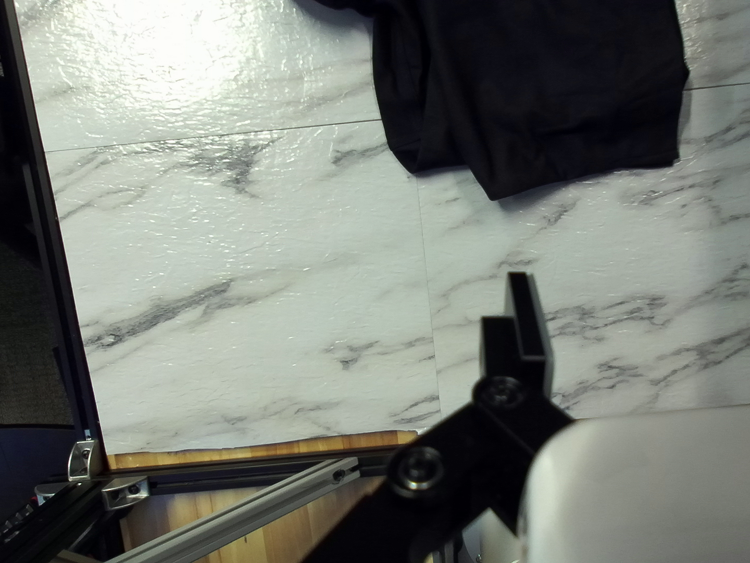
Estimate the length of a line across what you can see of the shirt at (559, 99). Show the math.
True size ≈ 24.8 cm
Edge pixels: (377, 99), (682, 99)
Size in pixels = 682 − 377 = 305 px
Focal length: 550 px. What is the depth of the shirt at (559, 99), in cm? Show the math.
Distance from the camera = focal length × true size ÷ size in pixels = 550 × 24.8 ÷ 305 = 44.7 cm
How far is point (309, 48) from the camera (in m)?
0.446
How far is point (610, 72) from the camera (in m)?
0.446
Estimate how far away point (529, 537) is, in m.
0.070
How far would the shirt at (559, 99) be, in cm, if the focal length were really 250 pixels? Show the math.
Distance from the camera = focal length × true size ÷ size in pixels = 250 × 24.8 ÷ 305 = 20.3 cm
